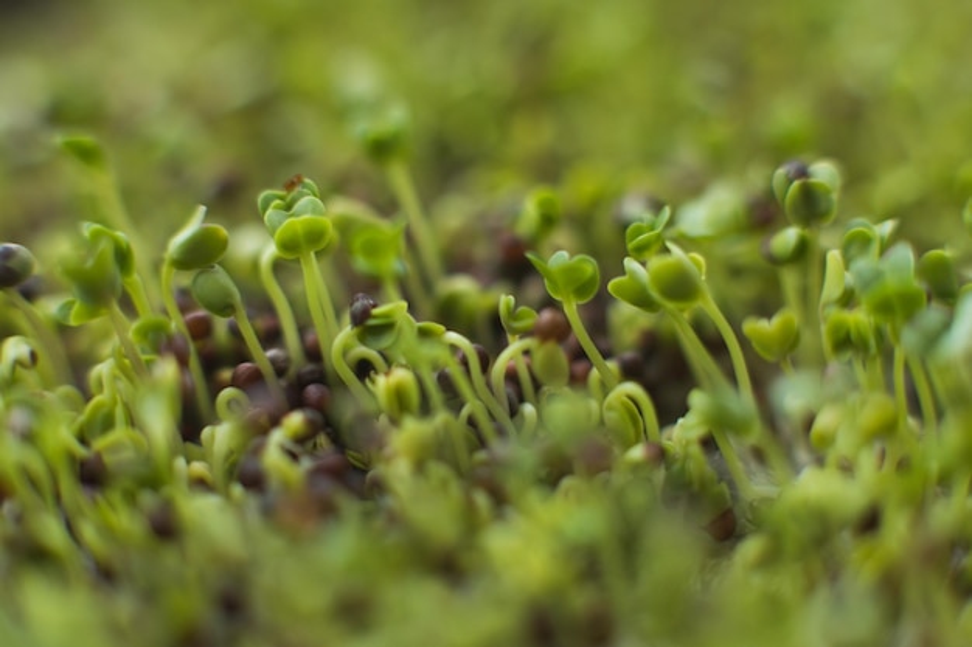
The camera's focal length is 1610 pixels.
est. length of the green plant stalk at pixel (x=193, y=354) ... 1.3 centimeters
length (the microgreen sprout at pixel (x=233, y=306)) ... 1.1 centimeters
range to the microgreen sprout at pixel (x=233, y=306) ... 11.8 centimeters
distance from the microgreen sprout at pixel (x=233, y=306) to the green plant stalk at pixel (x=193, y=354) ... 0.7 centimeters
